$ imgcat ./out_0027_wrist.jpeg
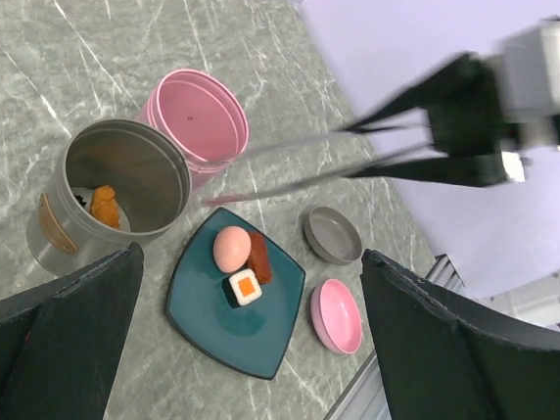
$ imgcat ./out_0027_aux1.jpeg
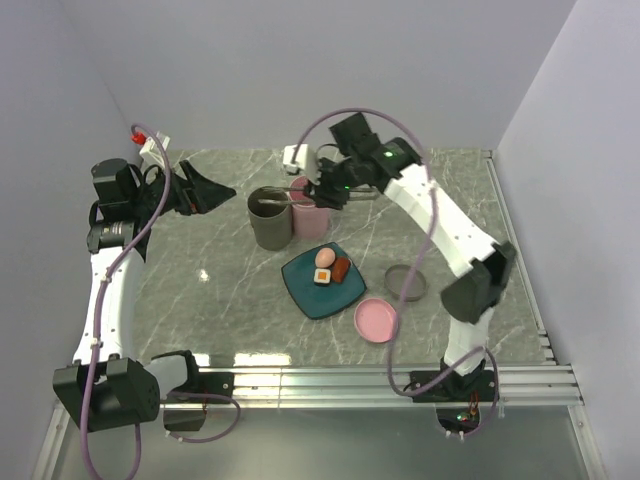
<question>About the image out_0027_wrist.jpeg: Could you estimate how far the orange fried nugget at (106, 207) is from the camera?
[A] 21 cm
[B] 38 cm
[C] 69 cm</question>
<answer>B</answer>
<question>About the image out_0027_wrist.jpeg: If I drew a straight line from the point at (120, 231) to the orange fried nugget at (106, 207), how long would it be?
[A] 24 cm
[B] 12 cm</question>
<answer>B</answer>
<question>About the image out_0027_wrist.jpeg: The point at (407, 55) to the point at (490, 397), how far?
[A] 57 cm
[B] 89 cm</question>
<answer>B</answer>
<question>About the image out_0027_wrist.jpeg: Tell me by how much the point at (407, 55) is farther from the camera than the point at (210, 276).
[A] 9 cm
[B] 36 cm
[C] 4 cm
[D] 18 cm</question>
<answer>B</answer>
